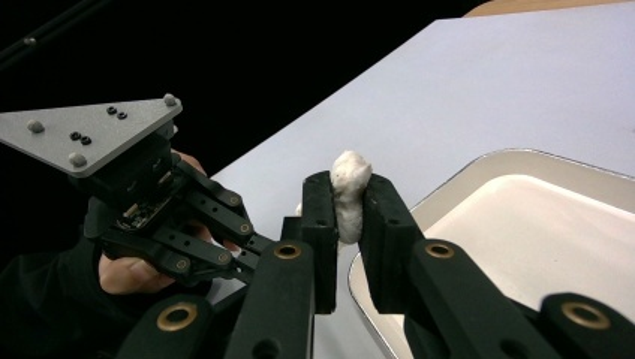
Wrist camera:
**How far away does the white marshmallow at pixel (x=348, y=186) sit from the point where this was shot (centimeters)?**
approximately 10.8 cm

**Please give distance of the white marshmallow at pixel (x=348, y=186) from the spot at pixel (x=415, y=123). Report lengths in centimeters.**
approximately 26.3 cm

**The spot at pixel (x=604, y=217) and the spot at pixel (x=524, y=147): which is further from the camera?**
the spot at pixel (x=524, y=147)

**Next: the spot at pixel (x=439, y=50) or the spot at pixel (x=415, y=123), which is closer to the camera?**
the spot at pixel (x=415, y=123)

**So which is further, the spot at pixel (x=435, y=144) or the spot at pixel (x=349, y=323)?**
the spot at pixel (x=435, y=144)

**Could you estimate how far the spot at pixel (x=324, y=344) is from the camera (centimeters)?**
approximately 20.6 cm

